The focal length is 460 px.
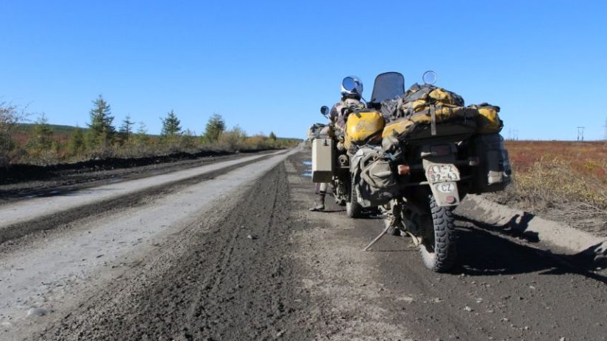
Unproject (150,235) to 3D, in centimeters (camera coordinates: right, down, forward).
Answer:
(-221, 94, 670)

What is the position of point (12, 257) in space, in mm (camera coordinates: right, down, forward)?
(-3350, 1005, 5367)

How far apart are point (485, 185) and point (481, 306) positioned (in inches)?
55.6

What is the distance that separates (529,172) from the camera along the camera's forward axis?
1010cm

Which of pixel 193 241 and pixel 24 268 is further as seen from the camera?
pixel 193 241

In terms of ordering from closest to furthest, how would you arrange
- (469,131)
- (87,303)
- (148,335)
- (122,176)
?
(148,335)
(87,303)
(469,131)
(122,176)

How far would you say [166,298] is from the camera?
13.3 ft

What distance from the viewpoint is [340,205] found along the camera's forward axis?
392 inches

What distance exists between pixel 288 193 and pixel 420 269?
7.40 m

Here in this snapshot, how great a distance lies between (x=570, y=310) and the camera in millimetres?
3725

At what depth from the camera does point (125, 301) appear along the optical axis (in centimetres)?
395

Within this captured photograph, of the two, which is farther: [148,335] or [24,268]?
[24,268]

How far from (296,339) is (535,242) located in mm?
4784

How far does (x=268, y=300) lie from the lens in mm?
3997

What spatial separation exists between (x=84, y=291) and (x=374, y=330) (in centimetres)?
266

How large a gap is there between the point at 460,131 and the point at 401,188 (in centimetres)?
87

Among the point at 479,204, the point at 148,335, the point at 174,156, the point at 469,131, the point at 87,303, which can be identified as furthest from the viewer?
the point at 174,156

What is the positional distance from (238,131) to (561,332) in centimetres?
6986

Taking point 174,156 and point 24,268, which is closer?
point 24,268

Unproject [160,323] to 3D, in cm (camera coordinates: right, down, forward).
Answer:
(-107, 115, 348)

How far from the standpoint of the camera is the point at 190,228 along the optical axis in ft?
23.9

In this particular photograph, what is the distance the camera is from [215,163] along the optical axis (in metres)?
27.3

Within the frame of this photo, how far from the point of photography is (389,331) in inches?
132
